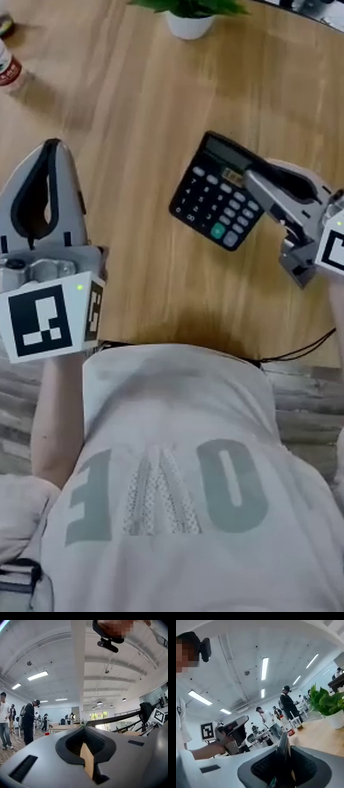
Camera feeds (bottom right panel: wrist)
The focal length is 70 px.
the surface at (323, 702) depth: 230mm
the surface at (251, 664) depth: 3252mm
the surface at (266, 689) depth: 6112mm
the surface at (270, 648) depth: 2722mm
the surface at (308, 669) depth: 4529mm
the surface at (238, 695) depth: 4834mm
